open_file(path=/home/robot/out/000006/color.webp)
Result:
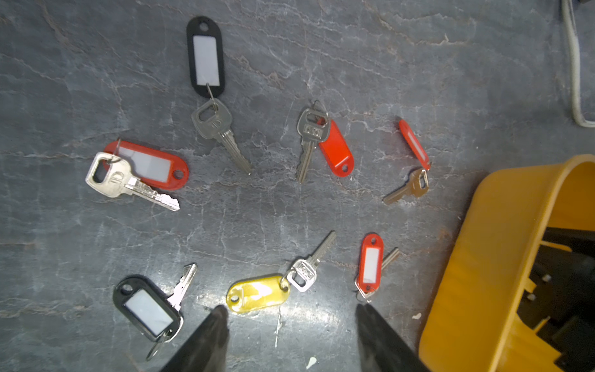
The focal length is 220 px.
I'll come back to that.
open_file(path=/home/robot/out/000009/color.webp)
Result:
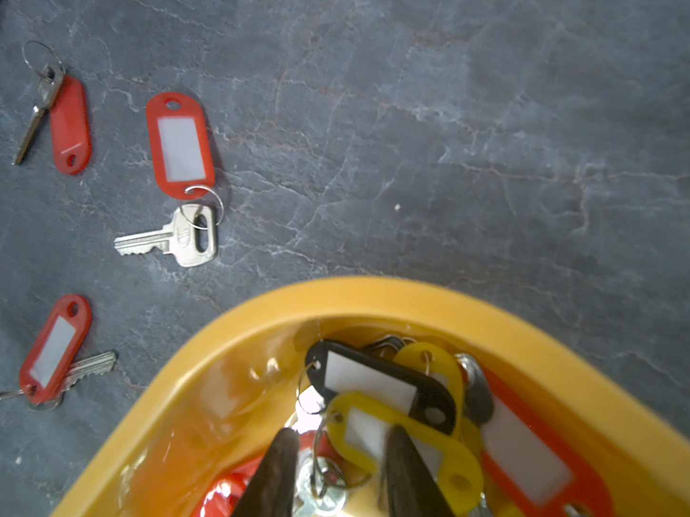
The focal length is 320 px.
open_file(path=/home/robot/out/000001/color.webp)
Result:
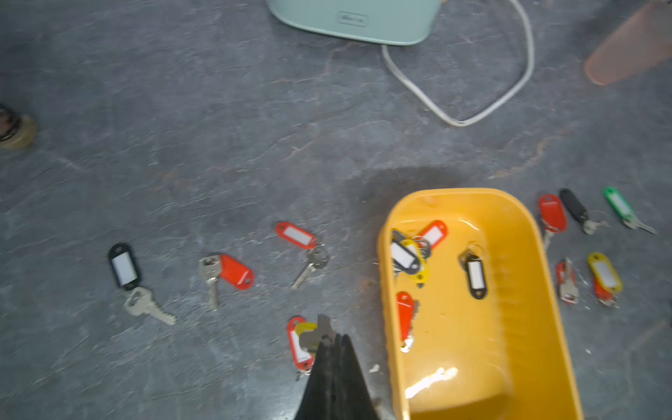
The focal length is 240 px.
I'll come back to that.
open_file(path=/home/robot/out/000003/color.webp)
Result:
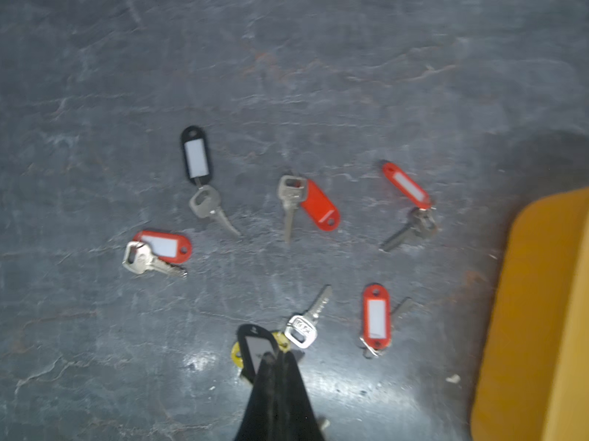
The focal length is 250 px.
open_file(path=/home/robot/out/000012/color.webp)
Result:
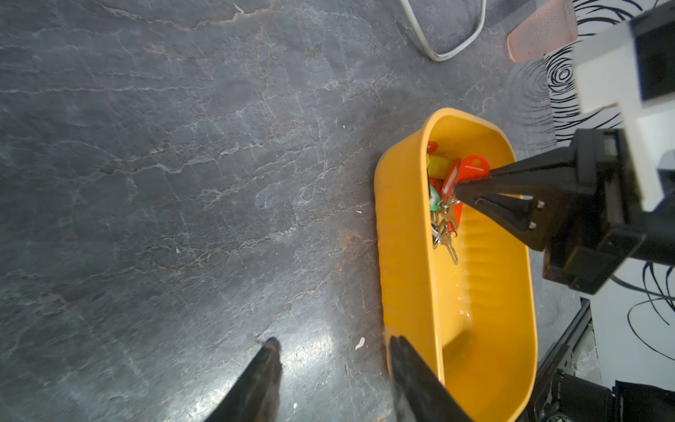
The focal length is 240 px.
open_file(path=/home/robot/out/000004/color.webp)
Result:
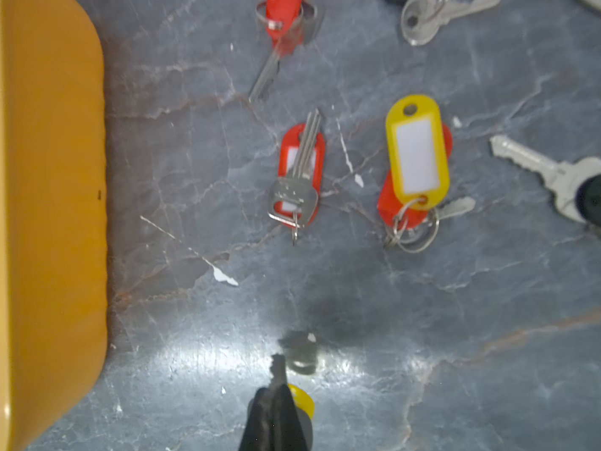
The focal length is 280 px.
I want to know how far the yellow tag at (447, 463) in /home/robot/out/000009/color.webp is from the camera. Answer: 3.5 in.
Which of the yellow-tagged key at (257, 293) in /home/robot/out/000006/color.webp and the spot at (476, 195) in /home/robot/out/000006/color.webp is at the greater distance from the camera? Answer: The spot at (476, 195) in /home/robot/out/000006/color.webp.
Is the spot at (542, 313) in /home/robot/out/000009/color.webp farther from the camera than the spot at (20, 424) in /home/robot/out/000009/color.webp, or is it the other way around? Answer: The spot at (20, 424) in /home/robot/out/000009/color.webp.
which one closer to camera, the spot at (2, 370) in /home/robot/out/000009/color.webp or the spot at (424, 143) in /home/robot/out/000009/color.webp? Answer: The spot at (424, 143) in /home/robot/out/000009/color.webp.
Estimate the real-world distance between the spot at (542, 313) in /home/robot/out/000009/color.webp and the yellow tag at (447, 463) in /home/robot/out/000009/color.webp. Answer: 2.1 in.
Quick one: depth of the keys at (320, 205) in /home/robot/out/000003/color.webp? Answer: 8.4 in.
